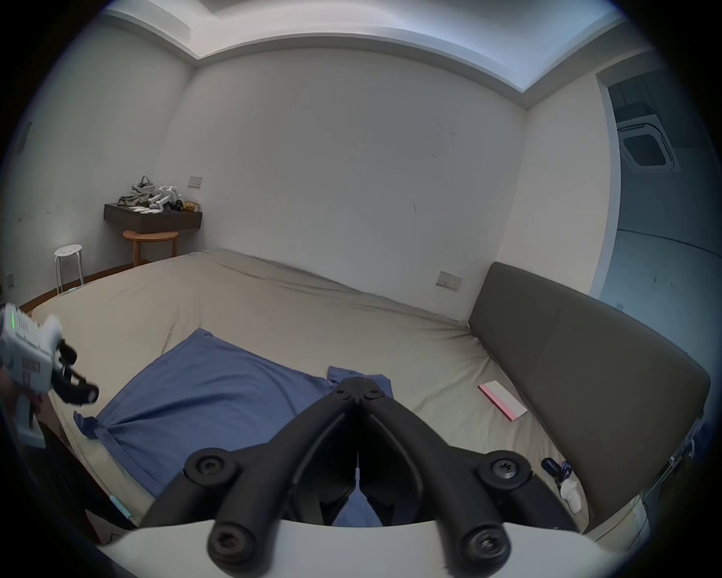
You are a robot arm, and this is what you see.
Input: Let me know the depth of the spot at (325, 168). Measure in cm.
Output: 125.1 cm
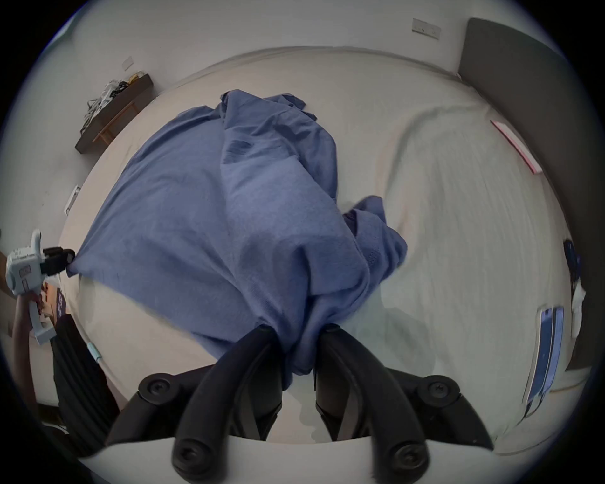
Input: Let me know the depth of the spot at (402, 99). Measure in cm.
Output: 26.0 cm
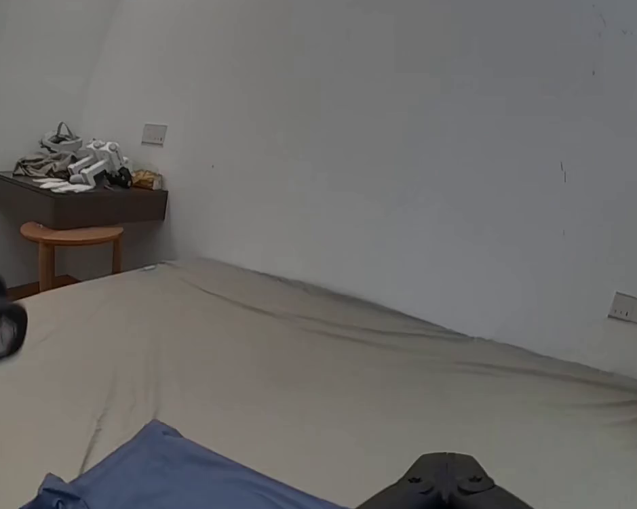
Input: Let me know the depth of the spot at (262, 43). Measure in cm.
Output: 151.2 cm
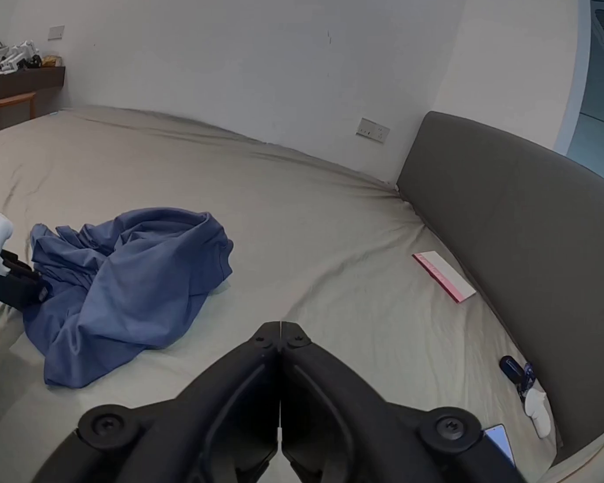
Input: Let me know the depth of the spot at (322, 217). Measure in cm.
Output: 73.1 cm
